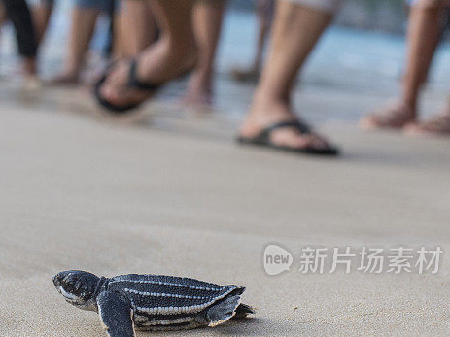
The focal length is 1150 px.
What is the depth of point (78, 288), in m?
1.45
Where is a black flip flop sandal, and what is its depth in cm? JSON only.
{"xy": [287, 124], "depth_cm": 281.5}
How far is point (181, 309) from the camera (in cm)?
141.0
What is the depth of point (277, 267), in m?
1.68
